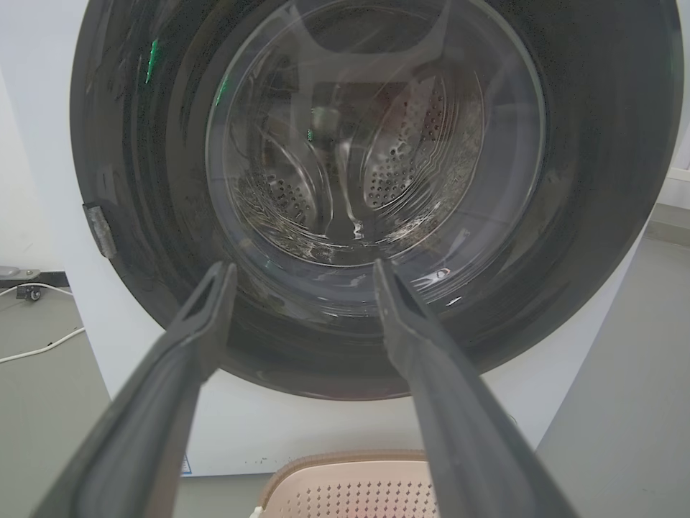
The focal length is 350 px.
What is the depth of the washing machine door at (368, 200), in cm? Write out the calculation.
Physical size: about 49.8 cm
Edges: (83, 200), (655, 200)
Apparent size = 655 - 83 = 572 px
Distance = focal length * physical size / apparent size = 350 * 49.8 / 572 = 30.5 cm
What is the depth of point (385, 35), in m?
0.296
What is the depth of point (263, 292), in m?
0.374
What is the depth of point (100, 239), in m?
0.298
